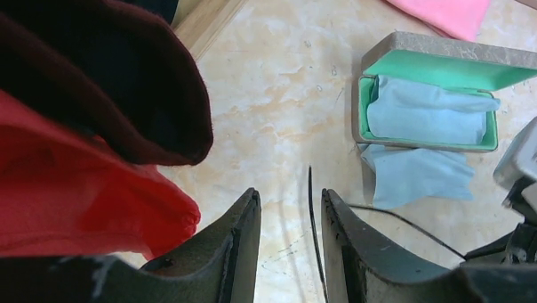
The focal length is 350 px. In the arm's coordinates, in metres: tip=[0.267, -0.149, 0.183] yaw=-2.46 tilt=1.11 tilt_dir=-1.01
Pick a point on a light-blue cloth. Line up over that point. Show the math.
Light-blue cloth: at (410, 110)
Spot straight below the gripper: (249, 216)
Gap right in the image ≈ 0.159 m
Gap up in the image ≈ 0.108 m
Image right, in the arm's axes = (cos(yaw), sin(yaw)) = (cos(-2.46), sin(-2.46)) = (-0.777, -0.630)
Image up, in the arm's axes = (-sin(yaw), cos(yaw)) = (0.630, -0.777)
Move = gap right · image right + gap up · image up = 0.159 · (-0.777, -0.630) + 0.108 · (0.630, -0.777) = (-0.056, -0.184) m
Target = tip + move = (0.267, -0.149) + (-0.056, -0.184) = (0.211, -0.333) m
Distance to move = √((-0.056)² + (-0.184)²) = 0.192 m
Lined up before the move (within 0.02 m)? 0.192 ≥ 0.02, so no
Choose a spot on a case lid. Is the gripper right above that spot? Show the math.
Case lid: at (447, 63)
Spot straight below the gripper: (249, 216)
Gap right in the image ≈ 0.163 m
Gap up in the image ≈ 0.131 m
Image right, in the arm's axes = (cos(yaw), sin(yaw)) = (cos(-2.46), sin(-2.46)) = (-0.777, -0.630)
Image up, in the arm's axes = (-sin(yaw), cos(yaw)) = (0.630, -0.777)
Move = gap right · image right + gap up · image up = 0.163 · (-0.777, -0.630) + 0.131 · (0.630, -0.777) = (-0.044, -0.204) m
Target = tip + move = (0.267, -0.149) + (-0.044, -0.204) = (0.223, -0.353) m
Distance to move = √((-0.044)² + (-0.204)²) = 0.209 m
Lined up (within 0.02 m)? 0.209 ≥ 0.02, so no
